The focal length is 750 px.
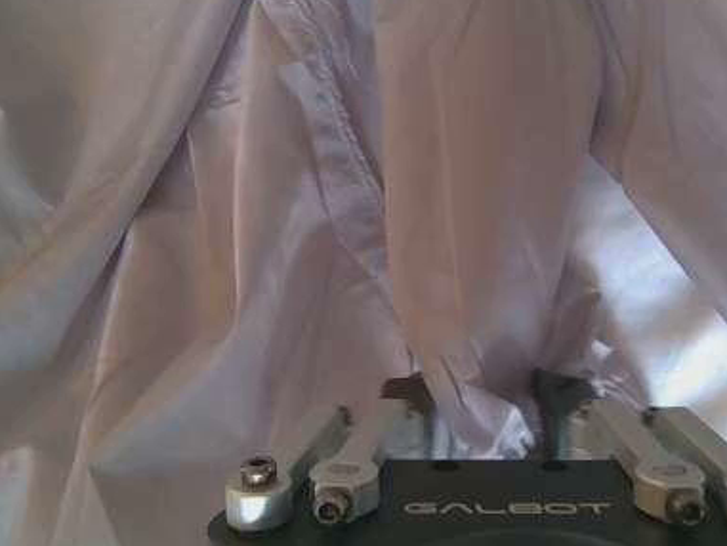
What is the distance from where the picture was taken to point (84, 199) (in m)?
0.370

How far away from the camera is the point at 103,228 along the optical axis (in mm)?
357

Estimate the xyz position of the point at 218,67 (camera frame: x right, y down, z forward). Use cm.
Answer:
(-7.0, -10.1, 36.9)

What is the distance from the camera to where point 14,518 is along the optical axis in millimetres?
322

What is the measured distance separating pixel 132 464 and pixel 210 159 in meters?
0.137

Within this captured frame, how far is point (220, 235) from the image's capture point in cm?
32.7

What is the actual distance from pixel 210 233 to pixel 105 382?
0.073 metres

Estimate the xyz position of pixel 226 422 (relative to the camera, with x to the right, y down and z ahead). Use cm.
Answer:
(-5.0, 5.5, 28.6)

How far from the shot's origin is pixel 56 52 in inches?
17.21

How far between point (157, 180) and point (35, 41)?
15.4 cm

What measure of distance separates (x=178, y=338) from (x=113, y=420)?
39 mm

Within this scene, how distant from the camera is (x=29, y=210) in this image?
38.0cm

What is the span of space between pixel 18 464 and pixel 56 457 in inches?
0.62

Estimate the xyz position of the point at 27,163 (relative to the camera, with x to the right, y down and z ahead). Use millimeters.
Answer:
(-167, -56, 390)

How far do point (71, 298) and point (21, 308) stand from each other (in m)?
0.029

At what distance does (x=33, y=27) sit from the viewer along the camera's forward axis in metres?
0.451

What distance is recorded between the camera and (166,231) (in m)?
0.347

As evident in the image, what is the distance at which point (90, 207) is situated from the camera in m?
0.366
